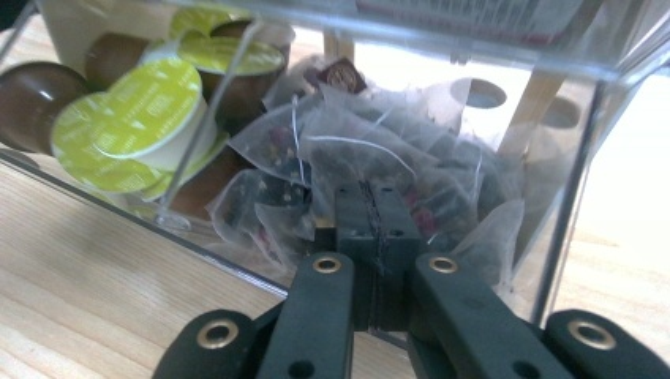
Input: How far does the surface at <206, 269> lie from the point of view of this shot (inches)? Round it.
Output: 8in
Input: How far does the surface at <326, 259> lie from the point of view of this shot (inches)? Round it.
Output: 3in
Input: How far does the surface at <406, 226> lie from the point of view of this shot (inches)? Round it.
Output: 3in
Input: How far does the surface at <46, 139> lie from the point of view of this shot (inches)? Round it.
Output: 7in
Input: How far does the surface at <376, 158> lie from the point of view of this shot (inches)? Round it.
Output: 5in
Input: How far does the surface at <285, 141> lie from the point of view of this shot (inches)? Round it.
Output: 6in
